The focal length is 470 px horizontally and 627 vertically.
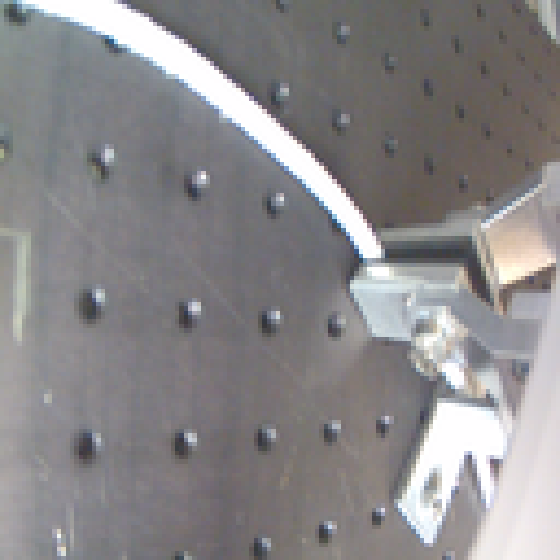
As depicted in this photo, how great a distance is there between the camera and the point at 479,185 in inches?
8.17

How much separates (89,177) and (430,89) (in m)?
0.15

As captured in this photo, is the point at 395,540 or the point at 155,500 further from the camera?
the point at 395,540

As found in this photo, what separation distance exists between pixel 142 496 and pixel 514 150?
0.23 m

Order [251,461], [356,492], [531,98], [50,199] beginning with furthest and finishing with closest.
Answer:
[531,98]
[356,492]
[251,461]
[50,199]

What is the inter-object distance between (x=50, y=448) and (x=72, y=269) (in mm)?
32

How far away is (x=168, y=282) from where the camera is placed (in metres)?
0.12

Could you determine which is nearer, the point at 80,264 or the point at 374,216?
the point at 80,264

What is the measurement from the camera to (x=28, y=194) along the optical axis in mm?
97

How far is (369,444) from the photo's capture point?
158mm

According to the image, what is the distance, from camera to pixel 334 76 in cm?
15.4

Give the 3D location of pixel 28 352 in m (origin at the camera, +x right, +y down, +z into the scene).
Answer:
(-0.057, 0.012, 0.097)

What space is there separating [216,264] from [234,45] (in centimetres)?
4.9

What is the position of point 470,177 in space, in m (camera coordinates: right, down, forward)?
(0.090, -0.037, 0.203)

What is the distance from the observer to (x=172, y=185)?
0.12m

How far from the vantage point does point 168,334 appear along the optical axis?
0.384 ft

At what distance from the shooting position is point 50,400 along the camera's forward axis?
0.10 m

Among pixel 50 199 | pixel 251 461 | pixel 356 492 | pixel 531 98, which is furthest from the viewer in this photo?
pixel 531 98

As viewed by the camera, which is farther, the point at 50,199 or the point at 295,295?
the point at 295,295

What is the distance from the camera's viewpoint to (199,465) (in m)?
0.12

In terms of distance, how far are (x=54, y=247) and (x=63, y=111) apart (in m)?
0.03

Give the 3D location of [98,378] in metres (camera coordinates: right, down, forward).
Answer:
(-0.043, 0.017, 0.106)
